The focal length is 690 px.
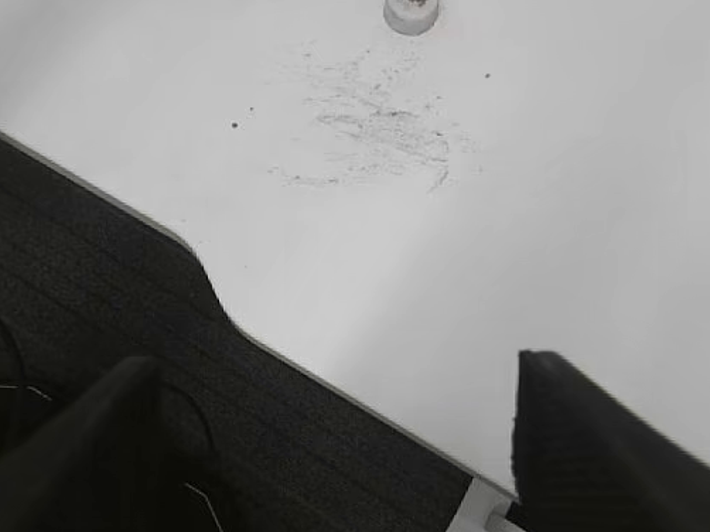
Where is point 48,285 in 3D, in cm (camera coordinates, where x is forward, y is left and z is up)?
(102.2, 45.0, -2.8)

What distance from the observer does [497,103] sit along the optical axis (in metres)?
0.376

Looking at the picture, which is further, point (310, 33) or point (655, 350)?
point (310, 33)

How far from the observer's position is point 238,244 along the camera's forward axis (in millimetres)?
342

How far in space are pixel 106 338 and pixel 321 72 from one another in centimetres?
74.2

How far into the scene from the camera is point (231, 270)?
0.339 m

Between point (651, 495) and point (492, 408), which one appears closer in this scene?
point (651, 495)

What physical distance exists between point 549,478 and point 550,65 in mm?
324

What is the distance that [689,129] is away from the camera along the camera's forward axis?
37.6cm

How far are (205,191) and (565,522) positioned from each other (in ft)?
0.922

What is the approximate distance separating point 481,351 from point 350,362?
0.063 meters

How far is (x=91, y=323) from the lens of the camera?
1008 millimetres

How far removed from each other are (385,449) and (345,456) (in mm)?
57

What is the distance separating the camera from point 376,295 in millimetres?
339

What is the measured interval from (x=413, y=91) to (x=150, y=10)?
151 millimetres

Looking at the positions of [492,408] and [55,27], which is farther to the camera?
[55,27]

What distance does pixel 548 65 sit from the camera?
1.262ft

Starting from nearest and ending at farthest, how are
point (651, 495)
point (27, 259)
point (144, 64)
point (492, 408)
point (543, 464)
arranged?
point (651, 495) → point (543, 464) → point (492, 408) → point (144, 64) → point (27, 259)

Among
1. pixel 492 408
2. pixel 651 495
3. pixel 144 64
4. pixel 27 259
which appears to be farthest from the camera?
pixel 27 259

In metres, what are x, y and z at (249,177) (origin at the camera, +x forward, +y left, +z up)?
(0.354, 0.054, 0.045)

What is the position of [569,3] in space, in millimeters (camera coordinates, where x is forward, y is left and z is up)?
(399, -122, 150)

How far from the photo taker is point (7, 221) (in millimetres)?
1050

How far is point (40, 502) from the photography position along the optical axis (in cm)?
7.6
